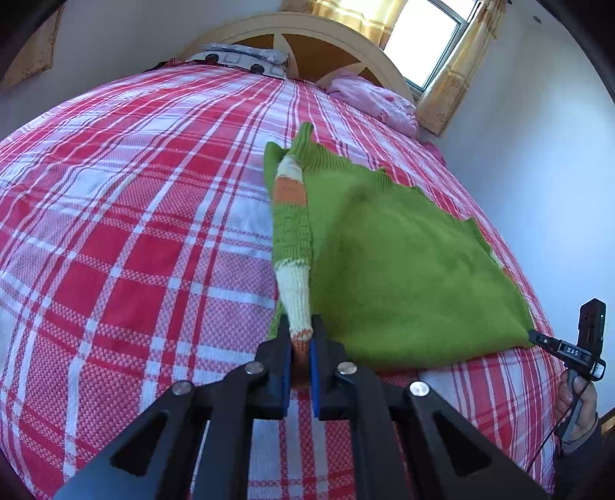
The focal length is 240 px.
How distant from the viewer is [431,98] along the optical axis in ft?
4.032

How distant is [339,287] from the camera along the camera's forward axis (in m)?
0.142

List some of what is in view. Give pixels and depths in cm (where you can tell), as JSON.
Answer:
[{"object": "grey patterned pillow", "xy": [242, 60]}, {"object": "curved wooden headboard", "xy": [334, 42]}, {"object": "plaid bedspread", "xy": [135, 250], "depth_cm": 12.4}, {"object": "curtained window", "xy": [427, 42]}, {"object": "small green knitted sweater", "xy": [396, 269], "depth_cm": 17.1}]

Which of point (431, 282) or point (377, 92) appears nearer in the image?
point (431, 282)

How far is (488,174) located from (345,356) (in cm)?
220.9

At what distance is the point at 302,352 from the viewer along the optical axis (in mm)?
97

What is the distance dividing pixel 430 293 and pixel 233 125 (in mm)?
336

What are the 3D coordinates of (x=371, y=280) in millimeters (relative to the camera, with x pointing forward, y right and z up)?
(155, 48, -13)

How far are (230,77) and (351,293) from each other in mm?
943

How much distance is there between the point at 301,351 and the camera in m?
0.097

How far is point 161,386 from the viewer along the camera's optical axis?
8.4 cm

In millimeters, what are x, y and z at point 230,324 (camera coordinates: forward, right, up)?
(120, -38, -34)

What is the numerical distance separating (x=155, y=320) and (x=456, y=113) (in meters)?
2.266

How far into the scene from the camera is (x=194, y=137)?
0.243 metres

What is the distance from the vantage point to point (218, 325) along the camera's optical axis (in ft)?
0.385

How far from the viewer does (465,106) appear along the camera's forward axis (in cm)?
129.6

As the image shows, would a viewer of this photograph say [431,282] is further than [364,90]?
No
